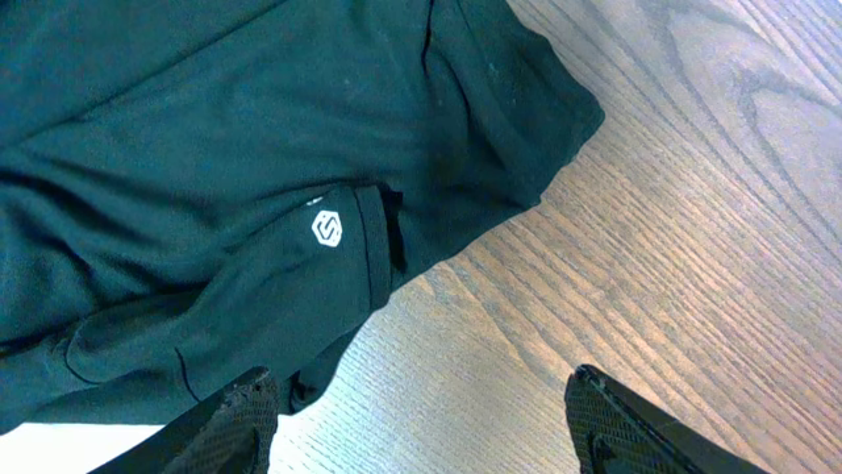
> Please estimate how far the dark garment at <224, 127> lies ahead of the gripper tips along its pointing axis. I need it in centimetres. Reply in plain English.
Moving straight along its axis, the tool tip reaches the level of the dark garment at <224, 127> after 18.3 cm.
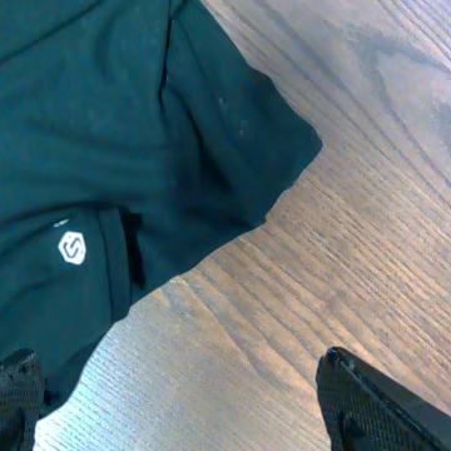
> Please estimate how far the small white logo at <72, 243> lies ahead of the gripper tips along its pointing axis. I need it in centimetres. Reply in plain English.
Moving straight along its axis, the tool tip reaches the level of the small white logo at <72, 243> after 14.1 cm.
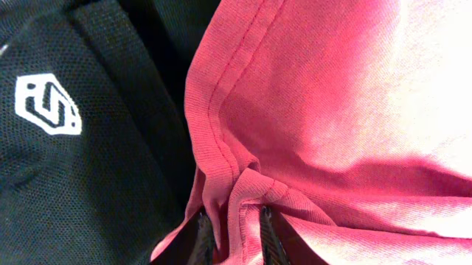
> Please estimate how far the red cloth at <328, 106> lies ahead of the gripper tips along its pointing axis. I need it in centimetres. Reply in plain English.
Moving straight along its axis, the tool tip reaches the level of the red cloth at <328, 106> after 2.4 cm.
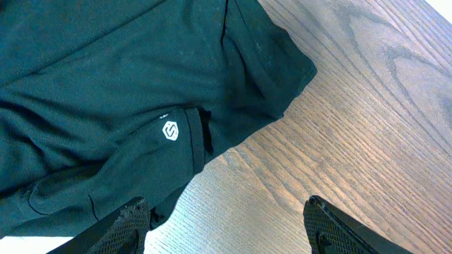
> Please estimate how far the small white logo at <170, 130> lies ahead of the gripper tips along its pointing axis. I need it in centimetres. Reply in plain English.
Moving straight along its axis, the tool tip reaches the level of the small white logo at <170, 130> after 13.5 cm.
